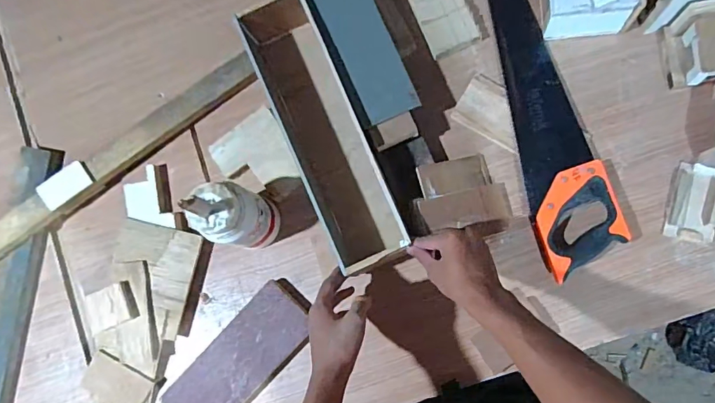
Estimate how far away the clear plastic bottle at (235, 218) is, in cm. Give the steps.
Opposite edges: (188, 195), (276, 240)
True size ≈ 13.1 cm
Apparent size = √((276 - 188)² + (240 - 195)²) = 99 px
Focal length ≈ 440 px
Depth = focal length × true size / apparent size = 440 × 13.1 / 99 = 58.2 cm
